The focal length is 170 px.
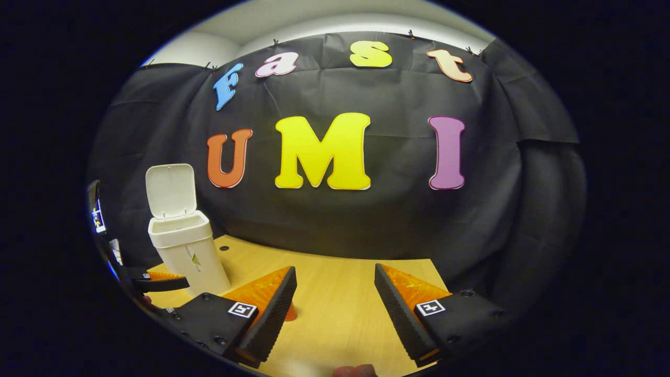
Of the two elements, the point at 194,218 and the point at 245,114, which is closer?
the point at 194,218

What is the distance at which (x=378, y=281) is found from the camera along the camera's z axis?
13.1cm

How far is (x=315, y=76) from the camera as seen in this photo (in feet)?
1.832

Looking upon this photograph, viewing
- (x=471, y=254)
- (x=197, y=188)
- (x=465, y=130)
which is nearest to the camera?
(x=465, y=130)

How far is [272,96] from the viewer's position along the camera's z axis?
1.945 ft

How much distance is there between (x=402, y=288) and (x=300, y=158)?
578mm

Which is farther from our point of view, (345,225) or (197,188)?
(197,188)

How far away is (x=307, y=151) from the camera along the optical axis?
58.8cm

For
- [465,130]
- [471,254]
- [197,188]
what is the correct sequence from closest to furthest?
1. [465,130]
2. [471,254]
3. [197,188]

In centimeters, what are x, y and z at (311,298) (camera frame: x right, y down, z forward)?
(-7.6, 37.5, 43.3)

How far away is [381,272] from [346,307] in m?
0.407

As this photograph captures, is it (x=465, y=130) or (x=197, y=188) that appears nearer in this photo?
(x=465, y=130)

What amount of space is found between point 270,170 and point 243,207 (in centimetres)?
25.0

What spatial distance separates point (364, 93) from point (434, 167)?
1.353ft

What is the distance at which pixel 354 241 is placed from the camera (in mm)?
649

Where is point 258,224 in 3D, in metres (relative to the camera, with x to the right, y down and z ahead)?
(-0.353, 0.157, 0.697)

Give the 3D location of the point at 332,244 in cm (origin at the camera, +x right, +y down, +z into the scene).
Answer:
(-1.2, 24.2, 67.5)

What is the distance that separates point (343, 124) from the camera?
55.1 centimetres

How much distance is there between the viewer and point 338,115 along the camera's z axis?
1.808 feet

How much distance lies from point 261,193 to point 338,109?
492mm

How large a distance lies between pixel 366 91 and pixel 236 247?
100.1 centimetres

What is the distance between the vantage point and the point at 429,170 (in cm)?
50.9

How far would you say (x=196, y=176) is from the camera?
0.740 meters
